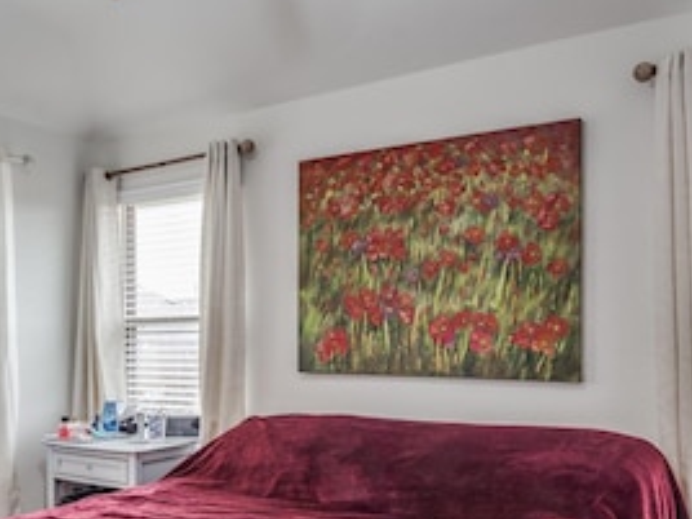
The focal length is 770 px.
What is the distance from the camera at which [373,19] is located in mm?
3244

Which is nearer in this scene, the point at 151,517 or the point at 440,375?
the point at 151,517

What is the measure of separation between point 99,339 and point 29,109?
126 cm

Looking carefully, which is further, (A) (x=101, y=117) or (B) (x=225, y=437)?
(A) (x=101, y=117)

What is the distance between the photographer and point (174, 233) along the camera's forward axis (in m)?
4.19

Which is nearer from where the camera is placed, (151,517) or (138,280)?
(151,517)

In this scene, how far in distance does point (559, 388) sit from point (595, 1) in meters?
1.44

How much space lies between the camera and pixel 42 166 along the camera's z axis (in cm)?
417

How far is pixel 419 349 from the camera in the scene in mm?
3352

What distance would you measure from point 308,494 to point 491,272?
1187mm

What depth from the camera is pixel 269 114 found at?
12.8 ft

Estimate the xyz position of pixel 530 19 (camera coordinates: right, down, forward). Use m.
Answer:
(0.68, -0.89, 3.17)

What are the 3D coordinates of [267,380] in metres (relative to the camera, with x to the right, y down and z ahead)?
(-0.40, 0.61, 3.72)

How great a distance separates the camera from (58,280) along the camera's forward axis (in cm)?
420

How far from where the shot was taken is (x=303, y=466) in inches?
114

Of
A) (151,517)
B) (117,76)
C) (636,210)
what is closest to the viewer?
(151,517)

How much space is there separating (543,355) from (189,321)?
1883 millimetres

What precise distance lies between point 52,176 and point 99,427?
1.43m

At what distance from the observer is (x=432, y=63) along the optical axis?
3.48 metres

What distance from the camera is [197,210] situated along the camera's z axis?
414 centimetres

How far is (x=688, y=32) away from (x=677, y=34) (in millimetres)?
34

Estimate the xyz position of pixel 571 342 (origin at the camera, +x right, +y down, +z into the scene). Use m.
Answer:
(0.86, 0.34, 3.06)

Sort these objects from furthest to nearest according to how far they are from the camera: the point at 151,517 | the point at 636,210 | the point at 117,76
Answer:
1. the point at 117,76
2. the point at 636,210
3. the point at 151,517
